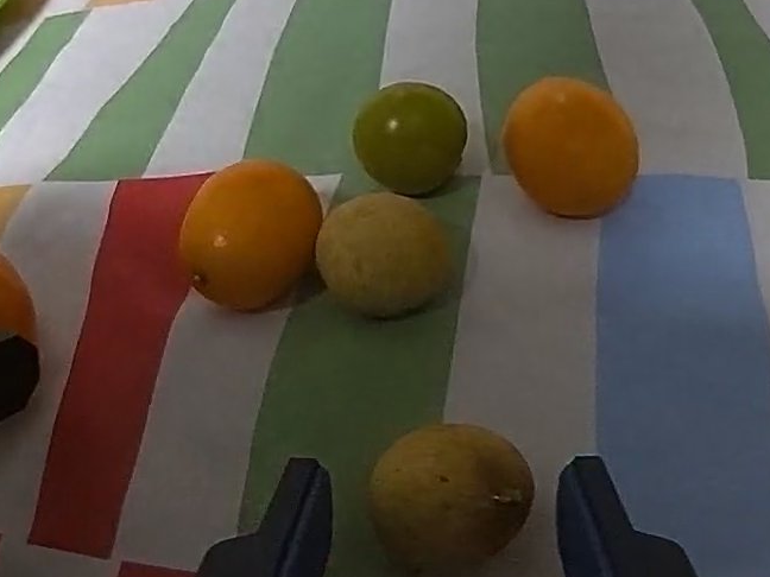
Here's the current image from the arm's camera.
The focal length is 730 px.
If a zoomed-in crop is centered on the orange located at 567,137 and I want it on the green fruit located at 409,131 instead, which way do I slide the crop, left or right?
left
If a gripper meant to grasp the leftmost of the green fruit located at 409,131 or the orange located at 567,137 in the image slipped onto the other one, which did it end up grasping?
the orange
